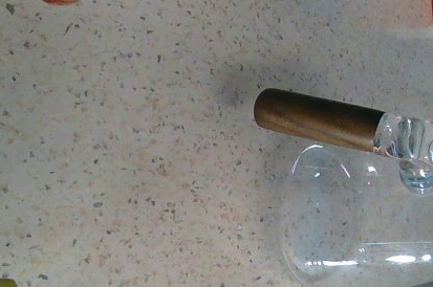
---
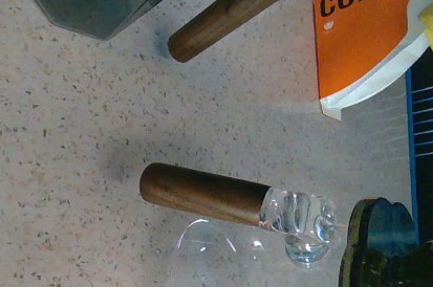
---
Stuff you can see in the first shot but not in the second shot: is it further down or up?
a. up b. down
b
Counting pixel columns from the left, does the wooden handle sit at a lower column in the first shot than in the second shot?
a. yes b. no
b
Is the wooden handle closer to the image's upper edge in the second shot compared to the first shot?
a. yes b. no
b
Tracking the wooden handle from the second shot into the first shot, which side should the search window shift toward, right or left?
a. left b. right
b
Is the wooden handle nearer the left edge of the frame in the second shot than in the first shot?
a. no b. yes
b
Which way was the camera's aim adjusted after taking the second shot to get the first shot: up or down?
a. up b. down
b
